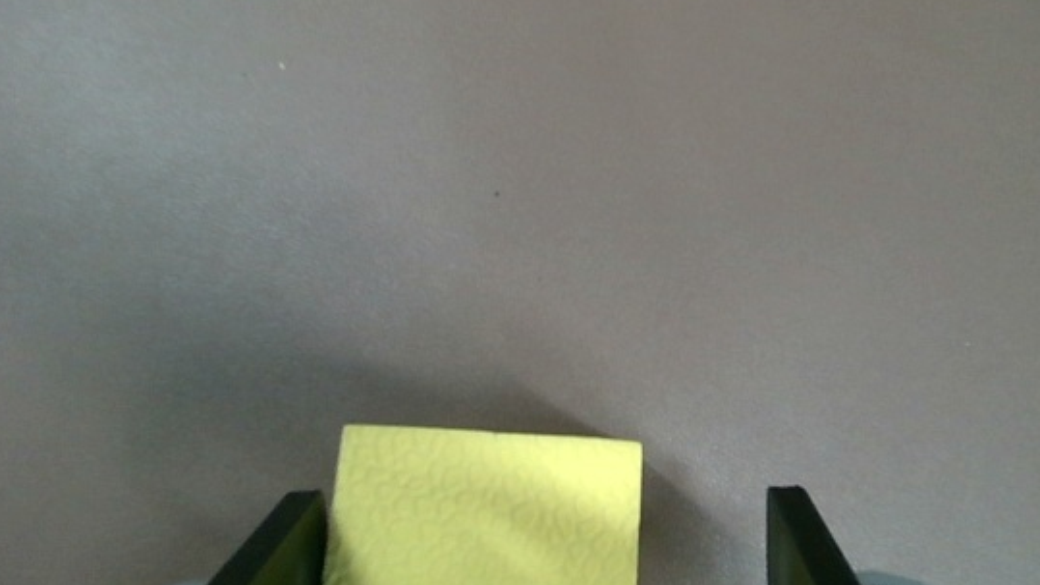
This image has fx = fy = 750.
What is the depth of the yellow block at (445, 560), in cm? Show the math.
Physical size ≈ 5.6 cm
Endpoints: (329, 556), (636, 568)
Size in the image = √((636 − 329)² + (568 − 556)²) = 307 px
Distance = focal length × physical size / size in the image = 750 × 5.6 / 307 = 13.7 cm
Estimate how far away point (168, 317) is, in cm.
21.0
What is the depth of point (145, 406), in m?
0.203
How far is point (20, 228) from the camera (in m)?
0.216
